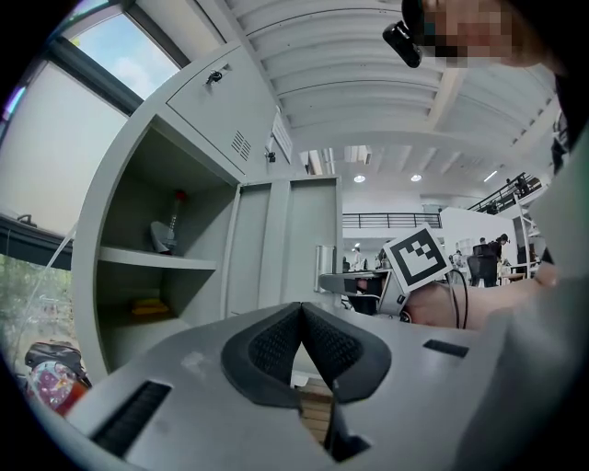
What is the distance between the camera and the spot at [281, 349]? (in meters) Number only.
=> 0.077
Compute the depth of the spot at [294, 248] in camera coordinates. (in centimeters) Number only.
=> 29.4
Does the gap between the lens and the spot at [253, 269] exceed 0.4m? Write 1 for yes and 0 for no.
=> 0
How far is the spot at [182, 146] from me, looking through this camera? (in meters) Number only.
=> 0.190
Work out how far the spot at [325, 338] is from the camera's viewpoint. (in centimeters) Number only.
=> 7.5
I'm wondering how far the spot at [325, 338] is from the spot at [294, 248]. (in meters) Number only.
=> 0.223
